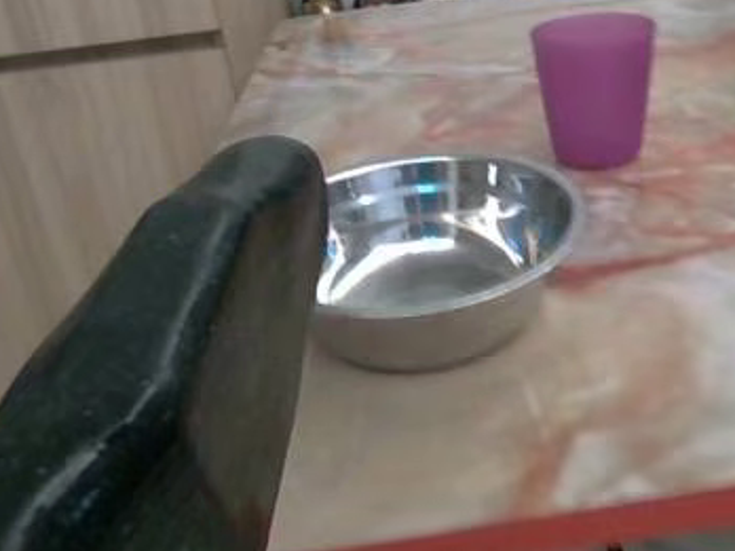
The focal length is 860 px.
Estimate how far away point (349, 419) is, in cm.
32.2
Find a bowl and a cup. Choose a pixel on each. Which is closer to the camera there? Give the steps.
Bowl: at (436, 254), depth ≈ 40.5 cm
Cup: at (590, 85), depth ≈ 47.7 cm
Depths: 40.5 < 47.7
Closer to the camera: bowl
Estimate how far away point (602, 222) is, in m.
0.441
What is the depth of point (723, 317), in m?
0.355
